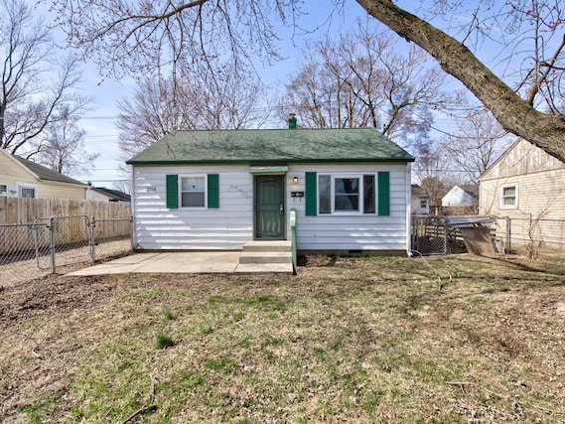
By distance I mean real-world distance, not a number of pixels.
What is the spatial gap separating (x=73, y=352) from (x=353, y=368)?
9.02 ft

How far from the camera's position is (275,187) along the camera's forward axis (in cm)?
855

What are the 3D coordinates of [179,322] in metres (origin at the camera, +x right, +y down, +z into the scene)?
(-1.29, 1.37, 3.68)

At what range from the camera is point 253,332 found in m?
3.43

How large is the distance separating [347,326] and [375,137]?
718cm

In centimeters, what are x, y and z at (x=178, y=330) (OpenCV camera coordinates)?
(-122, 138, 345)

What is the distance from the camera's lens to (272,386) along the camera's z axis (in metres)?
2.44

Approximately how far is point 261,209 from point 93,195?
36.4 metres

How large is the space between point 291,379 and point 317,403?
0.35m

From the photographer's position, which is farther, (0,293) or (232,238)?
(232,238)

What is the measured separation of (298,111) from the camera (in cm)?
2380

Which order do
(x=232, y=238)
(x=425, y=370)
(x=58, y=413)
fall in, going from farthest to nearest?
(x=232, y=238), (x=425, y=370), (x=58, y=413)

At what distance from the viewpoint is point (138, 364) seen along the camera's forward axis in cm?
271

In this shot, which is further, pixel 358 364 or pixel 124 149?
pixel 124 149

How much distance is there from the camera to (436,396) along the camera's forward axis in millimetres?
2341

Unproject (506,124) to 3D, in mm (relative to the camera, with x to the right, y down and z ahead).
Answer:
(2503, -977, 3447)

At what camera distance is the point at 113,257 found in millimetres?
7713

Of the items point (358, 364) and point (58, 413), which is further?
point (358, 364)

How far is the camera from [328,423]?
6.72ft

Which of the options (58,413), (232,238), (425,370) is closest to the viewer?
(58,413)

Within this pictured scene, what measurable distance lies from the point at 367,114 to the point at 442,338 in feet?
72.5

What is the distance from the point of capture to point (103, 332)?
11.1 ft

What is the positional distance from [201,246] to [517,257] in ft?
28.8
